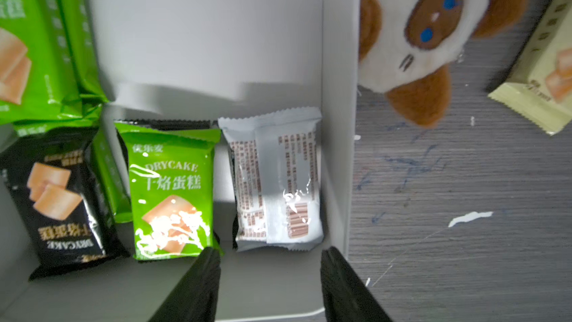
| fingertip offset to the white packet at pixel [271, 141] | 0.004 meters to the left, 0.028 meters up, 0.042 meters forward |
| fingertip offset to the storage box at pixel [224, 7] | 0.031 meters to the left, 0.087 meters up, 0.079 meters forward |
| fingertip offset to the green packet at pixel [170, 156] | 0.056 meters to the left, 0.023 meters up, 0.036 meters forward |
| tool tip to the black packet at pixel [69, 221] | 0.113 meters |
